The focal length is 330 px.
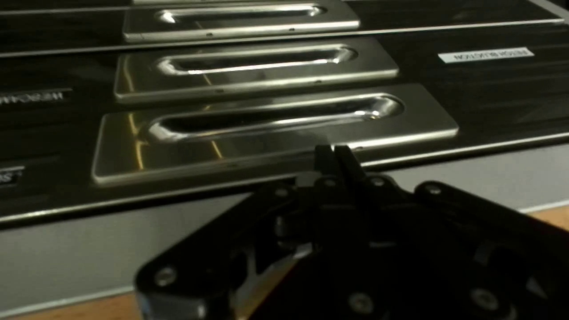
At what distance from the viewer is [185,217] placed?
0.146m

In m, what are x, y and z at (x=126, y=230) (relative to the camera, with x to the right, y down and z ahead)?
(-0.069, 0.030, 0.141)

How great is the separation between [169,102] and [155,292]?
14.3 centimetres

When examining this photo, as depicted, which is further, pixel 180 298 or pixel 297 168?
pixel 297 168

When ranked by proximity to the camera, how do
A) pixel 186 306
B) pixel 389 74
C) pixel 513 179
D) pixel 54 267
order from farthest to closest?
1. pixel 389 74
2. pixel 513 179
3. pixel 54 267
4. pixel 186 306

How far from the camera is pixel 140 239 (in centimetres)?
14.0

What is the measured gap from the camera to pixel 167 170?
154 millimetres

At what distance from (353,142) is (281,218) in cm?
7.7

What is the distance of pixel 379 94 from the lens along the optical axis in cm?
20.4

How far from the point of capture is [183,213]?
146mm

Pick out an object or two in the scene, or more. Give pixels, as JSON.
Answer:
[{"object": "white label", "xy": [485, 55]}, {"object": "black label", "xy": [36, 97]}]

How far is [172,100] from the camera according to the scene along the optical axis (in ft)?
0.643

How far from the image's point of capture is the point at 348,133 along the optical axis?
177mm

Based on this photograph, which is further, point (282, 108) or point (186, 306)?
point (282, 108)

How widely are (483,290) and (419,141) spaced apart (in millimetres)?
120

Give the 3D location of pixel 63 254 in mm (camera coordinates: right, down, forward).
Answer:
(-92, 38, 135)

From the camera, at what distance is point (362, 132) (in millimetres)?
177
